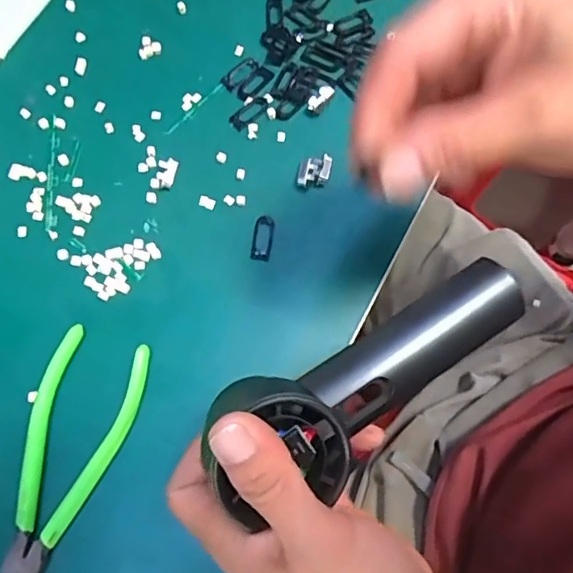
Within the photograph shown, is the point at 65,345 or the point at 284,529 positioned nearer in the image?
the point at 284,529

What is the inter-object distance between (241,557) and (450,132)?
0.608ft

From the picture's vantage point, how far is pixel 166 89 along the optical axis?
14.42 inches

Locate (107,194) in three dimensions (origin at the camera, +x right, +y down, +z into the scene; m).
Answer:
(-0.114, -0.058, 0.345)

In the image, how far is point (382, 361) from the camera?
249 mm

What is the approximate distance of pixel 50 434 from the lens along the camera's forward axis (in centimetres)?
30.0

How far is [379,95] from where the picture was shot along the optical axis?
19.7 centimetres

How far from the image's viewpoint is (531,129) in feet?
0.649

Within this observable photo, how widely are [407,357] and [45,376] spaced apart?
19.9cm

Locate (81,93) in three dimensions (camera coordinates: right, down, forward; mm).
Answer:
(-138, -130, 364)

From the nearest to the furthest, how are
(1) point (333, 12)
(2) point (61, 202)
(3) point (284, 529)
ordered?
(3) point (284, 529) → (2) point (61, 202) → (1) point (333, 12)

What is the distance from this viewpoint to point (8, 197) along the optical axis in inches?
13.45

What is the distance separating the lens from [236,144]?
355mm

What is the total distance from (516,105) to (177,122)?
228 millimetres

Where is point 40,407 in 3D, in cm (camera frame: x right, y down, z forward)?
(-13.7, 6.8, 30.3)

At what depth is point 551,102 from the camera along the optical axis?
0.630 ft

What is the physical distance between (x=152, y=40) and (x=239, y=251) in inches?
6.49

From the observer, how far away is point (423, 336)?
0.251 m

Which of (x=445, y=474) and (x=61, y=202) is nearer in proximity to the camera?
(x=61, y=202)

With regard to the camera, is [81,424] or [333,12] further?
[333,12]

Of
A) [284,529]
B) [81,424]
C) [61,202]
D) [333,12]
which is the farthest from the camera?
[333,12]

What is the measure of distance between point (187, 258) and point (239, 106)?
110 millimetres

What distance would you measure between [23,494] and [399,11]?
0.390 metres
